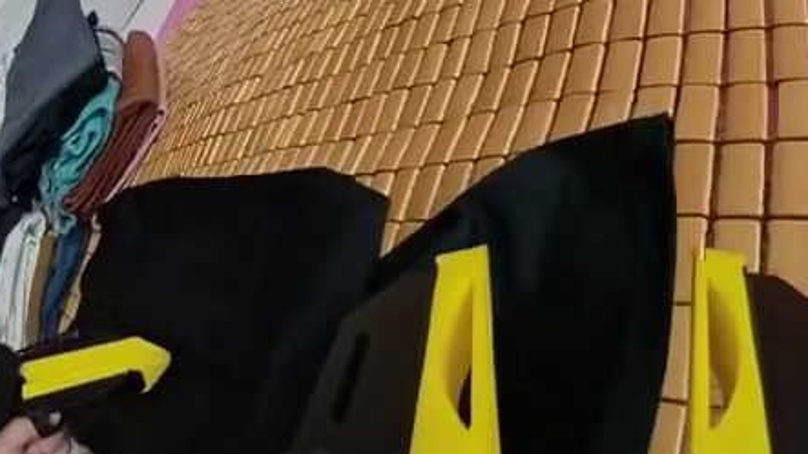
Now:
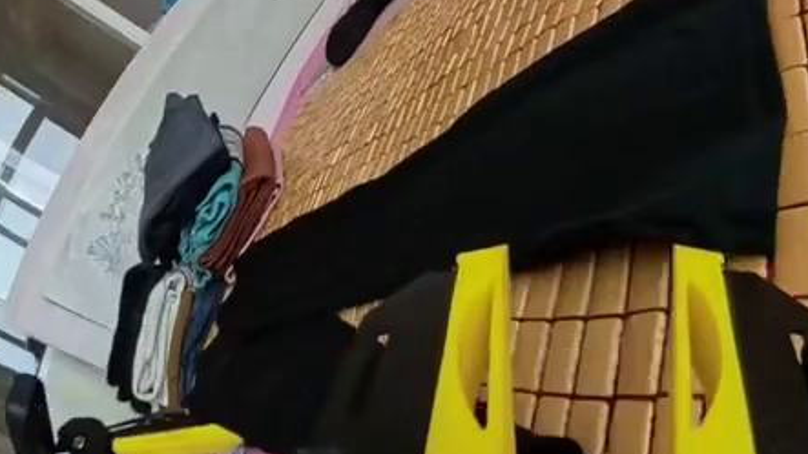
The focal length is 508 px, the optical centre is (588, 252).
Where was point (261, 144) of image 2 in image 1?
[145, 56]
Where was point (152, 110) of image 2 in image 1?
[24, 1]
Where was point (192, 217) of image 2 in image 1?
[57, 148]
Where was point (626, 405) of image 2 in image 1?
out of view
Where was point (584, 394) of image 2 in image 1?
out of view
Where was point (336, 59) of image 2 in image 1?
out of view
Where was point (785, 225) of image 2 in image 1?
out of view
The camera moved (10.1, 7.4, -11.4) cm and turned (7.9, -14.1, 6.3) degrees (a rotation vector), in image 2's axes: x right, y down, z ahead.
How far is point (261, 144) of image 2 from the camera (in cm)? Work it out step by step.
Same point in image 1: (145, 56)
Lens distortion: too large to triangulate
Depth: about 93.5 cm
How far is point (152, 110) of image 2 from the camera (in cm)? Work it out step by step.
Same point in image 1: (24, 1)
Lens distortion: too large to triangulate
Depth: about 111.4 cm
